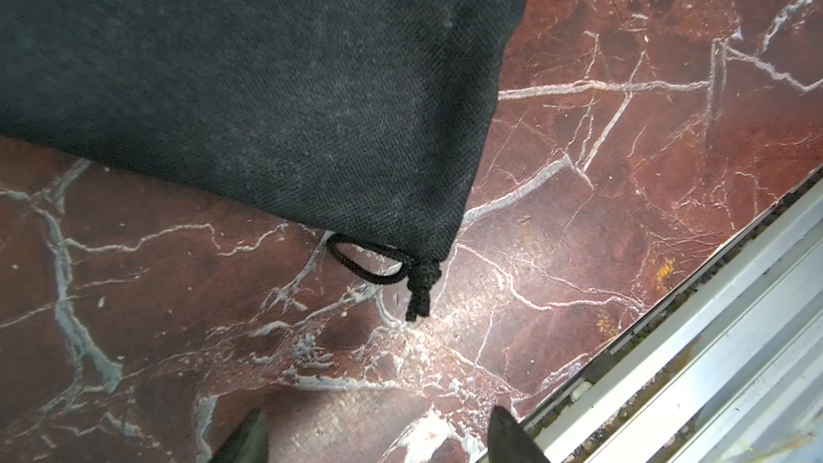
In the direction the gripper is pointing, how far off is the black drawstring bag at <263, 55>?
=> 5.9 centimetres
Give the vertical distance between the gripper's pointing direction and the black drawstring bag at <263, 55> in the hand-mounted camera view.
=> up: 8.1 centimetres
Lateral offset direction of the black drawstring bag at <263, 55> relative to the TCP: left or right?
=> left
